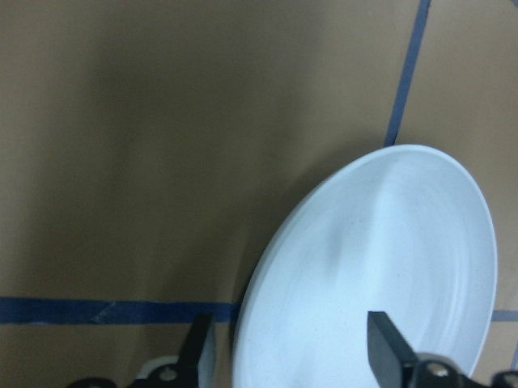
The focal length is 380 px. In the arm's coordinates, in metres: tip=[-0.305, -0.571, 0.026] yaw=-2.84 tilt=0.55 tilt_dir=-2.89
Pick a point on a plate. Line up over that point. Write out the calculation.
Plate: pixel (392, 236)
Spot straight below the gripper: (258, 307)
Offset right in the image ≈ 0.098 m
Offset up in the image ≈ 0.021 m
Image right, in the arm's axes = (cos(yaw), sin(yaw)) = (cos(-2.84), sin(-2.84)) = (-0.955, -0.297)
Image up, in the arm's axes = (-sin(yaw), cos(yaw)) = (0.297, -0.955)
Move = offset right × image right + offset up × image up = 0.098 × (-0.955, -0.297) + 0.021 × (0.297, -0.955) = (-0.087, -0.049) m
Target = tip + move = (-0.305, -0.571) + (-0.087, -0.049) = (-0.392, -0.620) m
Distance to move = √((-0.087)² + (-0.049)²) = 0.100 m
Lined up to begin with (within 0.02 m)? 0.100 ≥ 0.02, so no
